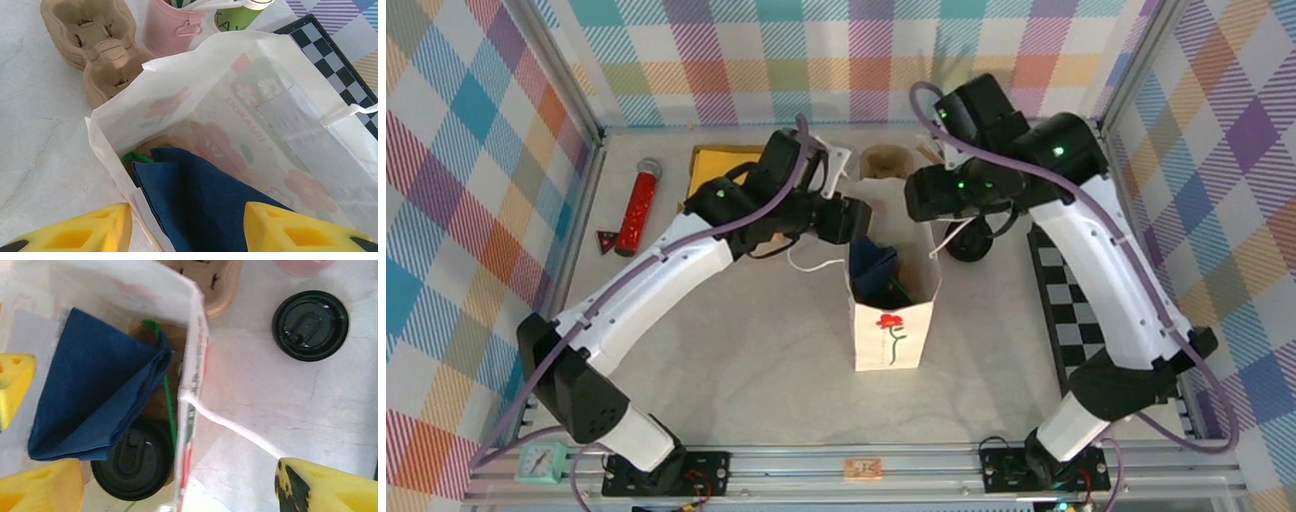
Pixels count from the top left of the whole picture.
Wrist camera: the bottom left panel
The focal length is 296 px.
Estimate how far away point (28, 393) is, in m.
0.218
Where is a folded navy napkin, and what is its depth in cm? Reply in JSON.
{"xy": [98, 384], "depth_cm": 27.9}
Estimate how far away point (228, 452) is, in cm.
41.4
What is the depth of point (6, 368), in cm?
14.6
